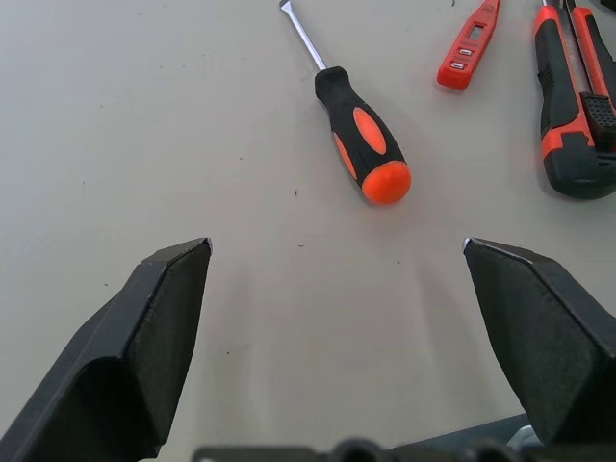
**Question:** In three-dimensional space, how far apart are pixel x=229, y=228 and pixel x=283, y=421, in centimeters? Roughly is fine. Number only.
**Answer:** 8

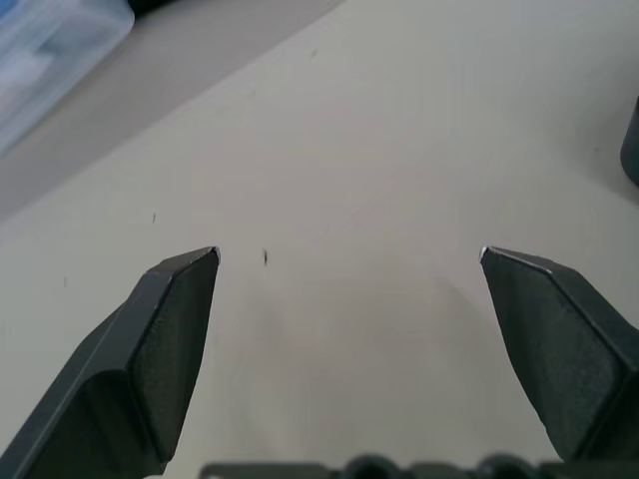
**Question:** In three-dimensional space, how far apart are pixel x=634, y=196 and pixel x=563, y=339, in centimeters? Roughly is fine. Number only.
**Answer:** 10

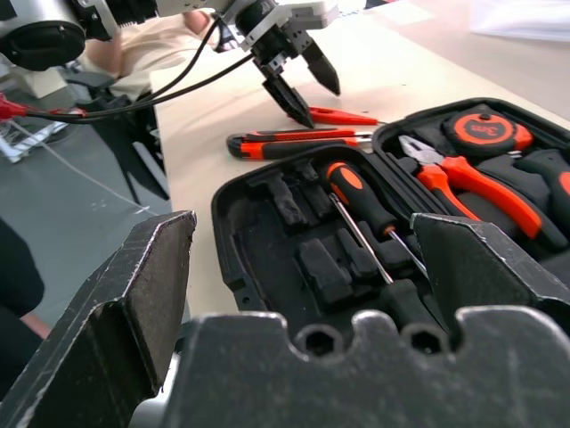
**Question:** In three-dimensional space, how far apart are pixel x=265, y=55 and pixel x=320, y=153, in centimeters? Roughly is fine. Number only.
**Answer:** 13

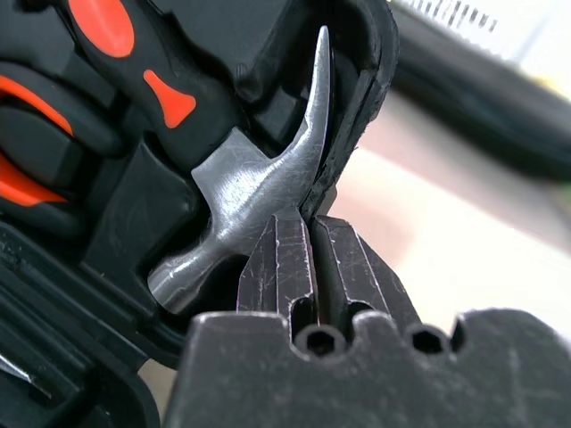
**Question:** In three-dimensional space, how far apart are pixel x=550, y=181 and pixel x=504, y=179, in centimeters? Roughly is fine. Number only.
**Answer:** 3

